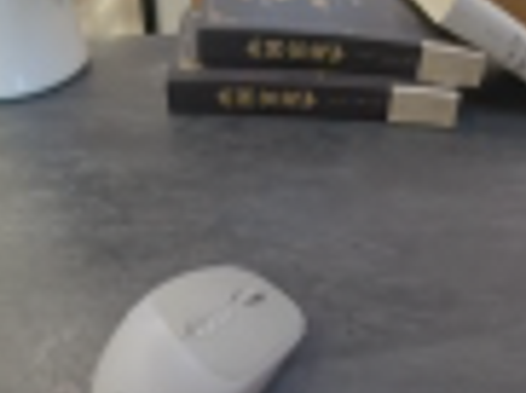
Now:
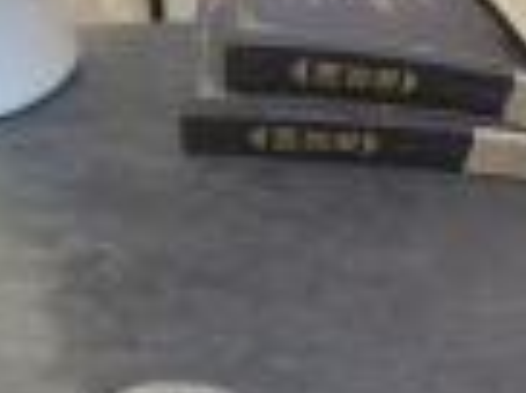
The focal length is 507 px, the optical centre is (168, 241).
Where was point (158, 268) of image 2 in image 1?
[149, 179]
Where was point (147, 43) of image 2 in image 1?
[143, 47]
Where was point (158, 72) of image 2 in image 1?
[151, 66]
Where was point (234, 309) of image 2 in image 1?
[204, 200]
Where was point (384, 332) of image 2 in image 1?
[318, 213]
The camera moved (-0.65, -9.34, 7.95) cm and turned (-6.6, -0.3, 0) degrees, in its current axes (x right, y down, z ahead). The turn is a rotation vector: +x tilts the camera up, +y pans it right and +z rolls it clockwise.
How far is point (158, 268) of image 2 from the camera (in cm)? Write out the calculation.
Match in image 1: (149, 179)
Lens distortion: small
Corrected for the turn = (149, 179) rotated by (6.6, 0.3, 0) degrees = (151, 119)
Disparity in y = 119 - 268 = -149 px
Pixels from centre = 119 - 241 = -122 px
Depth = (focal length * move down - pixels from centre * move ahead) / disparity = (507 * (-9.34) - (-122) * 7.95) / (-149) = (-4735.38 - (-969.9)) / (-149) = -3765.48 / (-149) = 25.3 cm
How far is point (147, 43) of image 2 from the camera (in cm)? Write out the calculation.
Match in image 1: (143, 47)
Lens distortion: too large to triangulate
Depth by eye: about 38.7 cm
